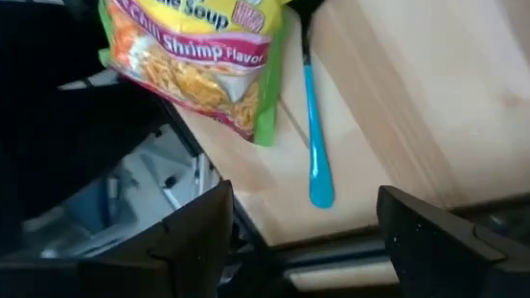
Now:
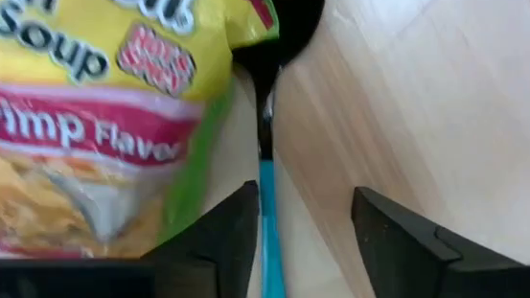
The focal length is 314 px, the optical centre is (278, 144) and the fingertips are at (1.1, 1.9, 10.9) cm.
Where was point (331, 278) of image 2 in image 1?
[351, 128]
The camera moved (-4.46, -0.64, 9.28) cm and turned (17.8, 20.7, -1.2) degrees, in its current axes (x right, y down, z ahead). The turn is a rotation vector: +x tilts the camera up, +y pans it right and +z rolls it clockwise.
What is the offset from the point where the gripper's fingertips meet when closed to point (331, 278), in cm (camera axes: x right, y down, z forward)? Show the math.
Match in image 1: (351, 128)
Lens distortion: small
With the camera's turn undone = (351, 128) rotated by (-17.8, -20.7, 1.2) degrees = (235, 228)
Shift in x = 235 - 331 = -96 px
Pixels from centre = 235 - 278 = -43 px
Depth = (focal length · move right - pixels from centre · move ahead) / shift = (314 · (-4.46) - (-43) · 9.28) / (-96) = (-1400.44 - (-399.04)) / (-96) = -1001.4 / (-96) = 10.4 cm
Right of the camera = (x - centre x) · depth / focal length = (331 - 278) · 10.4 / 314 = 1.8 cm
Down from the camera = (y - centre y) · depth / focal length = (278 - 144) · 10.4 / 314 = 4.4 cm
Offset = (right, down, depth) - fingertips = (1.8, 4.4, 10.4) - (1.1, 1.9, 10.9) = (0.7, 2.5, -0.5) cm
Between the fingers? no
